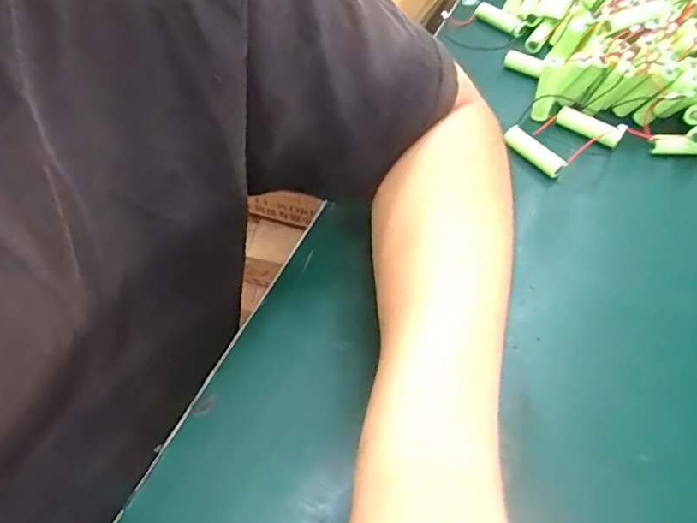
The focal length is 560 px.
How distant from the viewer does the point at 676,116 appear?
44.3 cm

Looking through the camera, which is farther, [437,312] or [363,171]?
[363,171]

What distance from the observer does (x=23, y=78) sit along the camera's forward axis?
181 mm

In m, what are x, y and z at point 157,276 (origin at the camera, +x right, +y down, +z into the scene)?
(-0.101, 0.008, 0.292)

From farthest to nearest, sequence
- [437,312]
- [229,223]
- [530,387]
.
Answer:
[530,387] → [229,223] → [437,312]

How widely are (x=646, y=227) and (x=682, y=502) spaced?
181 mm

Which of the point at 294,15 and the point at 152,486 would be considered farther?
the point at 152,486

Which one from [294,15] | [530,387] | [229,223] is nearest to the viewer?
[294,15]

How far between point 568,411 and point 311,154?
209 millimetres

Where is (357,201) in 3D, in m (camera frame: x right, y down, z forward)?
(0.005, -0.035, 0.324)

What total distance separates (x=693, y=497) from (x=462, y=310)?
169mm

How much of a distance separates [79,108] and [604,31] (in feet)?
1.319

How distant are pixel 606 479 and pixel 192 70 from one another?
298mm

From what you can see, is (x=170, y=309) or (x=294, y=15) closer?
(x=294, y=15)

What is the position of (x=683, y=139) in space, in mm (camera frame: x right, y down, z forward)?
(254, -92, 427)

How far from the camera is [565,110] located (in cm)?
44.8

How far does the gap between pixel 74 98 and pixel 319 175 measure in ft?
0.471

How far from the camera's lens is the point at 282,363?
33.7cm

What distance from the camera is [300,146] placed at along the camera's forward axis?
29.7cm

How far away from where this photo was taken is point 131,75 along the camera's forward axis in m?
0.212

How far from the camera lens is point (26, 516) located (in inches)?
11.61

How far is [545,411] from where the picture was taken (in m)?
0.330

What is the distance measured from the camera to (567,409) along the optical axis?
32.8cm
